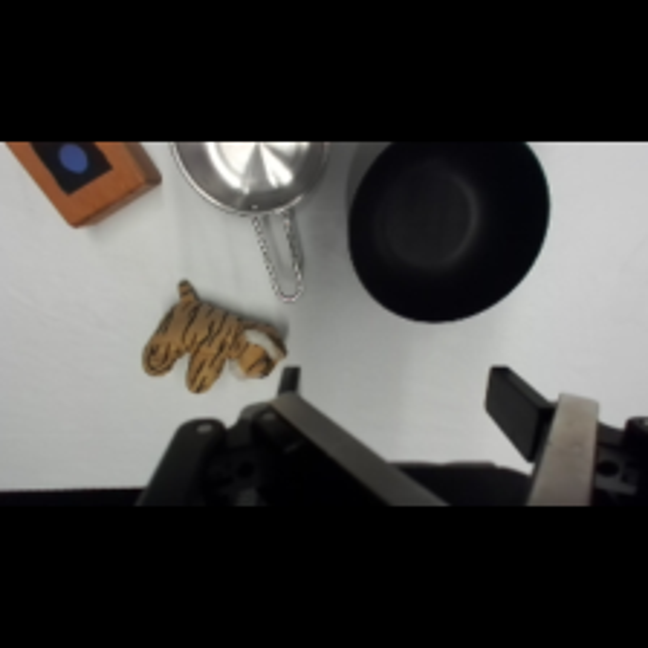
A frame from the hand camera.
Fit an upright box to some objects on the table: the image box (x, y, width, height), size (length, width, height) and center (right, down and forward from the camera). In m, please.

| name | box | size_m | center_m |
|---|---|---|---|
| tiger plush toy | [145, 281, 141, 112] | [0.126, 0.081, 0.066] | [-0.109, 0.022, 0.374] |
| black bowl | [350, 142, 200, 179] | [0.169, 0.163, 0.063] | [0.111, -0.089, 0.341] |

